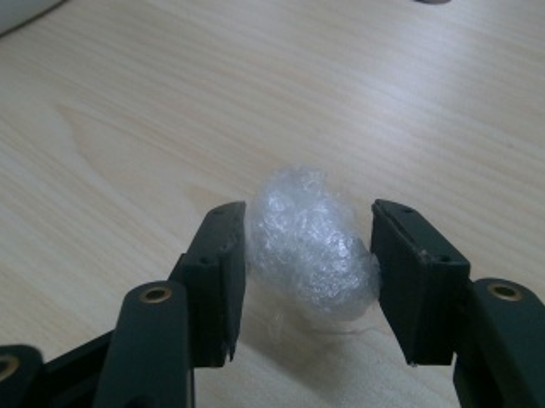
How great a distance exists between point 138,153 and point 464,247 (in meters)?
0.15

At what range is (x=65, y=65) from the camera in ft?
0.65

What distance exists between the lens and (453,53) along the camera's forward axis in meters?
0.24

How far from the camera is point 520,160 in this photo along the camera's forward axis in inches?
7.32

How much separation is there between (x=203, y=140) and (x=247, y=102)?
0.03 m

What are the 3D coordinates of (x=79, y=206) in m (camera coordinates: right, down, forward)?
(-0.079, 0.001, 0.151)

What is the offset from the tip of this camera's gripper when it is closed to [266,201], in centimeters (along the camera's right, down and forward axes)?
(-1.1, -0.7, 0.0)

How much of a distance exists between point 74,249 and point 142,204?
1.19 inches

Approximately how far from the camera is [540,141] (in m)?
0.20

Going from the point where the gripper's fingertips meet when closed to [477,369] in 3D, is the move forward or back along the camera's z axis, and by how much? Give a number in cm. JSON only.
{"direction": "back", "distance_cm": 4.6}

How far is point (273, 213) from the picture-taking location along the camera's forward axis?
0.353 ft

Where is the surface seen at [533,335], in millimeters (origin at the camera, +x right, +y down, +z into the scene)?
(40, 20, 56)

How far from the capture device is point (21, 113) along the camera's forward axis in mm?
177

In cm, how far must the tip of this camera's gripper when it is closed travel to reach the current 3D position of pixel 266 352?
4.7

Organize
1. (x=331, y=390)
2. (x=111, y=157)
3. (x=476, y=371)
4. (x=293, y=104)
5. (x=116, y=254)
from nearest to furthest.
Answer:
(x=476, y=371) < (x=331, y=390) < (x=116, y=254) < (x=111, y=157) < (x=293, y=104)

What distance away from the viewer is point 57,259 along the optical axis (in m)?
0.14

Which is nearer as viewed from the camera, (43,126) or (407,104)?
(43,126)

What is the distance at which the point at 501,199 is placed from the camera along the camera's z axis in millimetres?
171

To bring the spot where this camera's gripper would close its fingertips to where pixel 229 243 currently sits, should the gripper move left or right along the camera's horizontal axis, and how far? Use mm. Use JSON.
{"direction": "left", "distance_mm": 19}

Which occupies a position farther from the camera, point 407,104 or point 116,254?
point 407,104

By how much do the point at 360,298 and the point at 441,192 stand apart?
103mm

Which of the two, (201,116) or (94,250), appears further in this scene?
(201,116)

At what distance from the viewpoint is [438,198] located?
16.8 cm

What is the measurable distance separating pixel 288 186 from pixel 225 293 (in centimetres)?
5.4

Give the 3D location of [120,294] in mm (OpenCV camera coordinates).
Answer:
(-54, 32, 132)

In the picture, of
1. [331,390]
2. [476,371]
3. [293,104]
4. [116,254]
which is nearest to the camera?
[476,371]

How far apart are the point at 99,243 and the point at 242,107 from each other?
95mm
